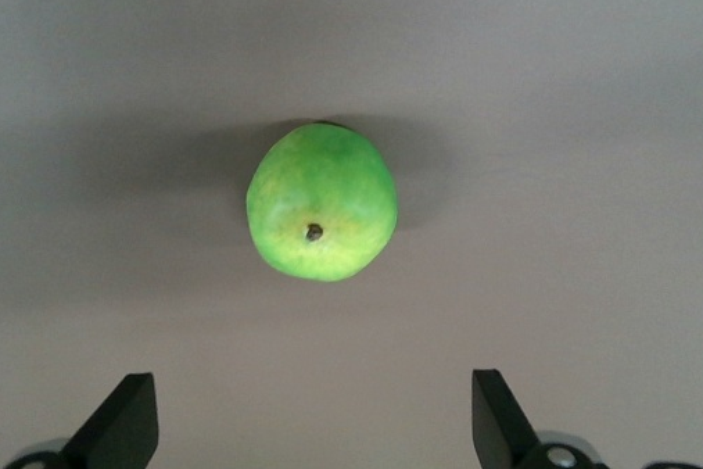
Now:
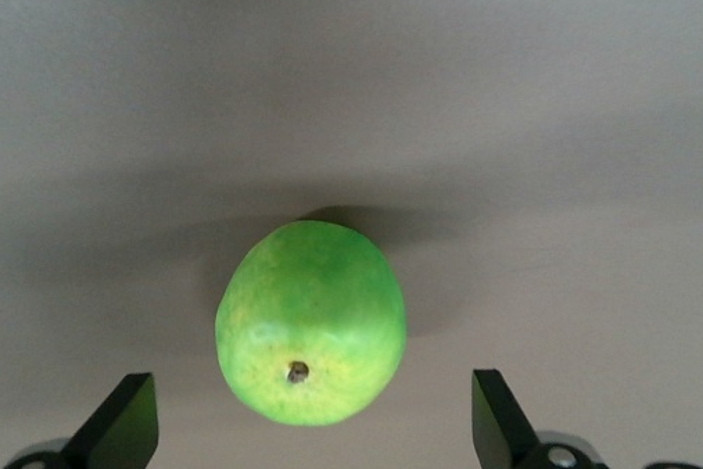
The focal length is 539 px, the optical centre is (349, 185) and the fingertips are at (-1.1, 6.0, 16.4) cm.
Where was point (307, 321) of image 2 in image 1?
[323, 189]
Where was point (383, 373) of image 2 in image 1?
[380, 236]
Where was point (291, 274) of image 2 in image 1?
[310, 155]
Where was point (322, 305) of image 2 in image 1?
[334, 178]
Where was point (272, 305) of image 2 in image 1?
[296, 177]
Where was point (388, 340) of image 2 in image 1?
[385, 208]
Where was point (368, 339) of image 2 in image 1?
[369, 205]
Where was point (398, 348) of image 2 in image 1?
[392, 218]
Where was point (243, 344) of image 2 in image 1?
[272, 208]
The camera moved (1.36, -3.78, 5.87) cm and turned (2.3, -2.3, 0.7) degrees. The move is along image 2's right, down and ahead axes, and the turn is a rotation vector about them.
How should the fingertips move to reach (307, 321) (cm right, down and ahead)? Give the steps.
Same point in image 1: (323, 189)
Lens distortion: small
With the camera's turn undone = (323, 189) rotated by (-2.3, 2.3, -0.7) degrees = (345, 211)
Shift in y = 211 - 321 = -110 px
Pixels from centre = 211 - 185 = 26 px
Depth = (focal length * move down - pixels from centre * move ahead) / shift = (539 * (-3.78) - 26 * 5.87) / (-110) = (-2037.42 - 152.62) / (-110) = -2190.04 / (-110) = 19.9 cm
Right of the camera = (x - centre x) * depth / focal length = (307 - 349) * 19.9 / 539 = -1.6 cm
Down from the camera = (y - centre y) * depth / focal length = (321 - 185) * 19.9 / 539 = 5.0 cm
From the fingertips = (right, down, depth) - fingertips = (-1.6, 5.0, 19.9) - (-1.1, 6.0, 16.4) = (-0.5, -1.0, 3.5) cm
If I closed now, would that point be between the fingertips? no
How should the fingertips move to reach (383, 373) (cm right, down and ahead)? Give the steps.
Same point in image 1: (380, 236)
Lens distortion: small
With the camera's turn undone = (380, 236) rotated by (-2.3, 2.3, -0.7) degrees = (403, 258)
Shift in y = 258 - 373 = -115 px
Pixels from centre = 258 - 185 = 73 px
Depth = (focal length * move down - pixels from centre * move ahead) / shift = (539 * (-3.78) - 73 * 5.87) / (-115) = (-2037.42 - 428.51) / (-115) = -2465.93 / (-115) = 21.4 cm
Right of the camera = (x - centre x) * depth / focal length = (383 - 349) * 21.4 / 539 = 1.3 cm
Down from the camera = (y - centre y) * depth / focal length = (373 - 185) * 21.4 / 539 = 7.5 cm
From the fingertips = (right, down, depth) - fingertips = (1.3, 7.5, 21.4) - (-1.1, 6.0, 16.4) = (2.4, 1.5, 5.0) cm
If I closed now, would that point be between the fingertips? no
